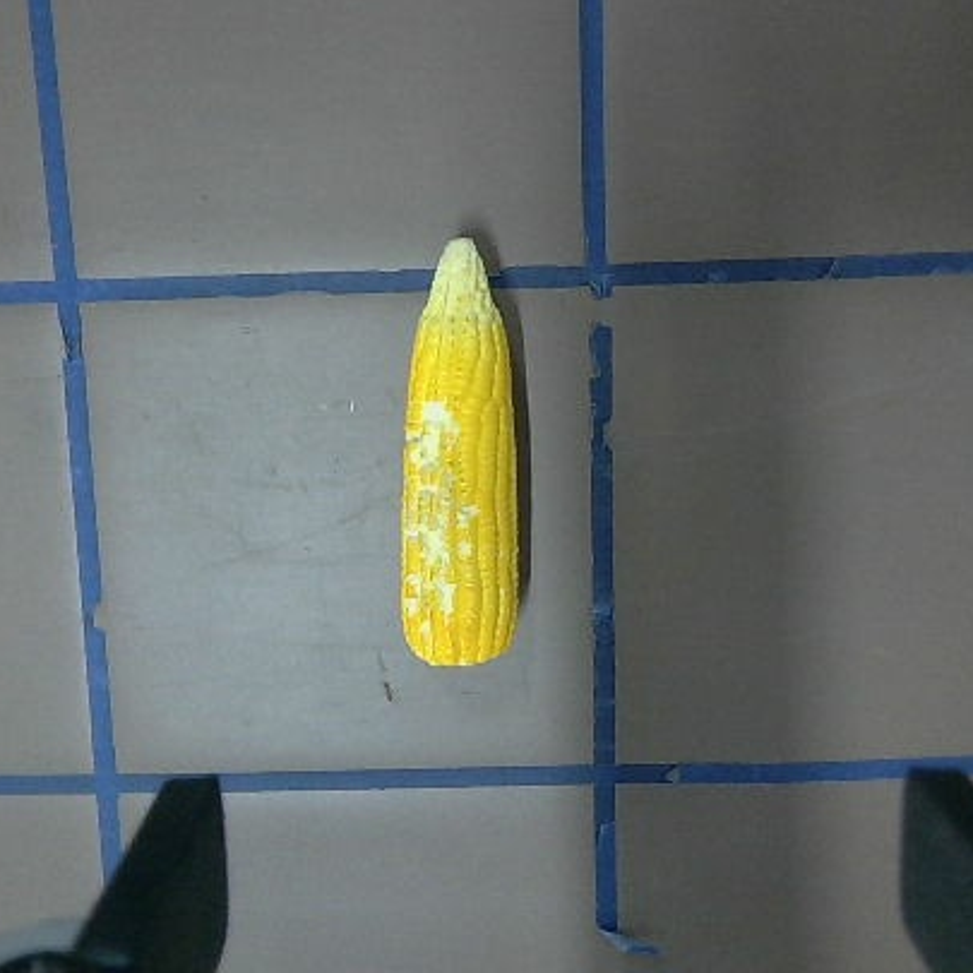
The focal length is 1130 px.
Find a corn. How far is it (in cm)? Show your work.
Pixel: (457, 443)
Opposite edges: (460, 239), (460, 664)
Size in pixels = 664 − 239 = 425 px
True size ≈ 18.1 cm
Depth = focal length × true size / size in pixels = 1130 × 18.1 / 425 = 48.1 cm
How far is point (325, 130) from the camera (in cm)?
48.7
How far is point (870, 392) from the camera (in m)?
0.507
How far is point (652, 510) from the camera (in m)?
0.520
